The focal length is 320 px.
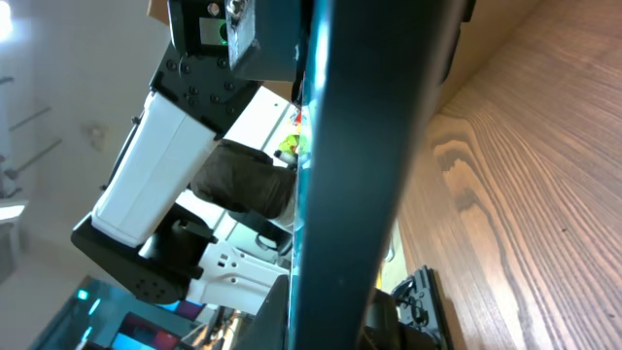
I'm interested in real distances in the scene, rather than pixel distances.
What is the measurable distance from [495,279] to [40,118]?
11.496 feet

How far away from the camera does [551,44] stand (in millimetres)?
547

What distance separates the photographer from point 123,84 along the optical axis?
258.6 centimetres

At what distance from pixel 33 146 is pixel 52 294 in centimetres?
165.6

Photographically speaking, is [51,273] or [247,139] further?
[51,273]

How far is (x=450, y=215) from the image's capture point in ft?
1.874

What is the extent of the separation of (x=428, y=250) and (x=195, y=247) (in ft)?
1.382

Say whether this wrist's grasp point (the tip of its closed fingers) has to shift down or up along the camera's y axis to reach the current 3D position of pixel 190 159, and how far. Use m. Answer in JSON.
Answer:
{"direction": "up", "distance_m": 0.046}

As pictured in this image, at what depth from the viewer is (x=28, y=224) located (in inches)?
123.31

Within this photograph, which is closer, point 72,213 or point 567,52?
point 567,52

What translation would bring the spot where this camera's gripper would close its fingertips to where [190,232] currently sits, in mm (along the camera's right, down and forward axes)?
(-132, 31, 258)

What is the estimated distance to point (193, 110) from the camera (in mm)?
221

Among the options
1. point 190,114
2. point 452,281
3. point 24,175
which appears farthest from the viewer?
point 24,175

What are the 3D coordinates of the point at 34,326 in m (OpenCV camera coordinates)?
(-2.975, 1.654, 3.401)

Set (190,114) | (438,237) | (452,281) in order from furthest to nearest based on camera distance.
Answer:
(438,237), (452,281), (190,114)

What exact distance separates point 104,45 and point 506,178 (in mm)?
2946

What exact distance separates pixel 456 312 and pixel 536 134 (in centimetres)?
29.8

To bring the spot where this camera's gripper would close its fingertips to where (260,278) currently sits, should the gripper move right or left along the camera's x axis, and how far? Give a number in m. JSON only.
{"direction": "left", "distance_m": 0.054}

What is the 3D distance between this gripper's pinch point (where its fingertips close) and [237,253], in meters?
0.290

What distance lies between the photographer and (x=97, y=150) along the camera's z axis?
281.9 cm

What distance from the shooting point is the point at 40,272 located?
10.842 feet

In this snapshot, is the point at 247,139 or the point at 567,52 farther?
the point at 247,139

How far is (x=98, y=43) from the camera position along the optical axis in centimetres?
246.5

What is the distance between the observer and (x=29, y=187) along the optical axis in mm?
2984

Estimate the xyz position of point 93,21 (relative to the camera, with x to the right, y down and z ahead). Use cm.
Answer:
(-165.3, -117.4, 240.7)

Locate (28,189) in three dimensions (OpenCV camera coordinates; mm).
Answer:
(-2680, 144, 2993)

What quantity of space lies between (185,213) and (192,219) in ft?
0.038
